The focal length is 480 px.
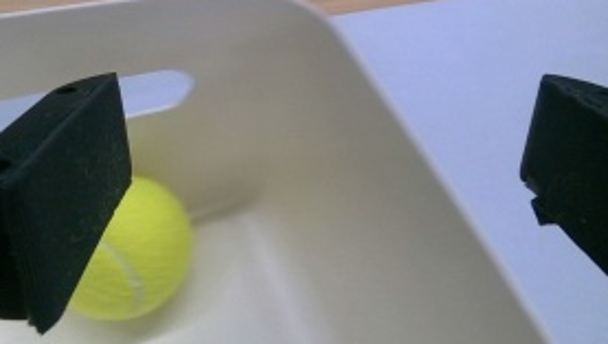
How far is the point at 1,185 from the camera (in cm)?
6.2

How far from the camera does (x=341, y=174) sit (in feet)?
0.651

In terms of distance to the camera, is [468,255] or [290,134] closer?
[468,255]

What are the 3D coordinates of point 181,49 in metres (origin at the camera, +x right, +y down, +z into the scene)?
(-0.050, -0.050, 0.189)

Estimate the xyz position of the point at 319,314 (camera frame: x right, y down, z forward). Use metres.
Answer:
(0.008, 0.074, 0.254)

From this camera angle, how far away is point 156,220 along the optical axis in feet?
0.714

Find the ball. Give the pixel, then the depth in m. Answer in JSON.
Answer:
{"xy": [132, 248], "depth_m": 0.210}

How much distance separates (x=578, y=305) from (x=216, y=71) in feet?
0.851

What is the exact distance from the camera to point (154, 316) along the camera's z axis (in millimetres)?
244

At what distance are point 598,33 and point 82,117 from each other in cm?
52.0

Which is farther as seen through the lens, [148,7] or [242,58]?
[242,58]

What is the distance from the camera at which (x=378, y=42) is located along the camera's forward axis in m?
0.389

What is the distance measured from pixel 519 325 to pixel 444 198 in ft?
0.131

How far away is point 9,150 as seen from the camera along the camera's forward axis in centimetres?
6.9

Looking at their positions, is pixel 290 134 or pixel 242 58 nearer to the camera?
pixel 242 58

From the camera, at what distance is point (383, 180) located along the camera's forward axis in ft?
0.574

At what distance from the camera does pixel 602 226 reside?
0.266ft

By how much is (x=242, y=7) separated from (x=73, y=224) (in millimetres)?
128
